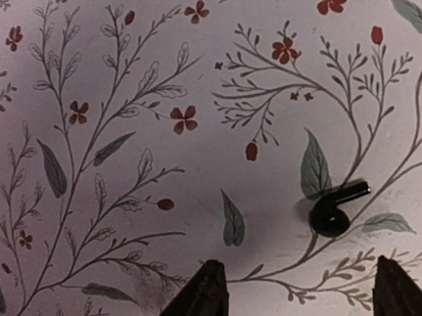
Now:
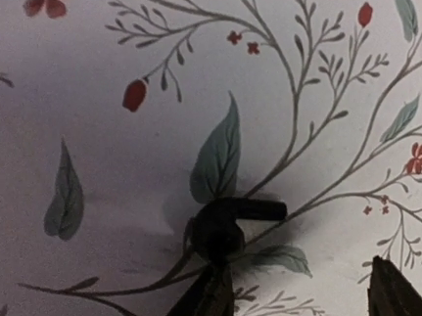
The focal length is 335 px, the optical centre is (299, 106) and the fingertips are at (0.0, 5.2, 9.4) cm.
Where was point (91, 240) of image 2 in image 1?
[253, 241]
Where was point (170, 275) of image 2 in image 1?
[308, 252]
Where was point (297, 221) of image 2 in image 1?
[386, 193]
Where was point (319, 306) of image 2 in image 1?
out of view
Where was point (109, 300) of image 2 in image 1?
[273, 278]
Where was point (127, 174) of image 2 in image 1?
[263, 196]
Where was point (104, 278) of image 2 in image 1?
[266, 264]
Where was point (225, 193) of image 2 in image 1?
[326, 189]
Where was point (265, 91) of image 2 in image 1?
[327, 118]
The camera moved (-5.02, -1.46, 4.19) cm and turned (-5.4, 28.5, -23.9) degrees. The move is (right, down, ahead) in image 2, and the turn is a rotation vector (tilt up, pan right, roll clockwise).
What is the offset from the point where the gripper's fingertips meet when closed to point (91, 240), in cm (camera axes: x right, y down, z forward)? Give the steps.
In image 1: (253, 241)
Lens distortion: too large to triangulate
Depth by eye ≈ 7.4 cm
Right of the camera ≈ -5.7 cm
Down from the camera ≈ 3.7 cm
From the fingertips = (right, down, depth) - fingertips = (-5.7, 3.7, 7.4) - (0.0, 5.2, 9.4) = (-5.7, -1.5, -2.0) cm
Between the fingers? no
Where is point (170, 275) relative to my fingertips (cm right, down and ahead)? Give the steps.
In image 1: (308, 252)
Lens distortion: too large to triangulate
Depth by eye ≈ 8.6 cm
Right of the camera ≈ -3.9 cm
Down from the camera ≈ 5.1 cm
From the fingertips = (right, down, depth) - fingertips = (-3.9, 5.1, 8.6) - (0.0, 5.2, 9.4) = (-3.9, -0.1, -0.8) cm
Between the fingers? maybe
